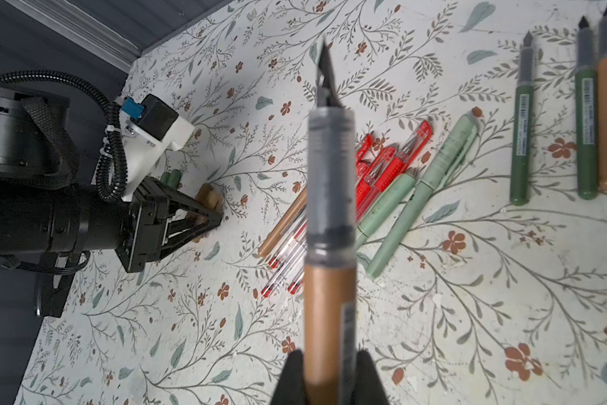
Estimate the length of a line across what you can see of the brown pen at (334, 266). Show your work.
Physical span: about 1.1 cm
Edge pixels: (305, 266), (356, 266)
Span in the image = 356 - 305 = 51 px
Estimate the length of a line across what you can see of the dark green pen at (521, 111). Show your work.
Physical span: about 12.1 cm
Edge pixels: (518, 204), (525, 35)
Span in the image = sqrt((525 - 518)^2 + (204 - 35)^2) = 169 px
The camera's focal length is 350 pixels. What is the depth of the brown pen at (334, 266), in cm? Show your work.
Depth = focal length * physical span / span in the image = 350 * 1.1 / 51 = 7.5 cm
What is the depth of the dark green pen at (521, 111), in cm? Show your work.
Depth = focal length * physical span / span in the image = 350 * 12.1 / 169 = 25.1 cm
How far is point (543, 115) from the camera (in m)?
0.24
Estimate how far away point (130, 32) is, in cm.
76.7
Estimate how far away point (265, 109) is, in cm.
43.4
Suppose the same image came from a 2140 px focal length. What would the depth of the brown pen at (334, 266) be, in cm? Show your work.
Depth = focal length * physical span / span in the image = 2140 * 1.1 / 51 = 46.2 cm
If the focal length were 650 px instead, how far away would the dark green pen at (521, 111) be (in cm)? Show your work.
Depth = focal length * physical span / span in the image = 650 * 12.1 / 169 = 46.5 cm
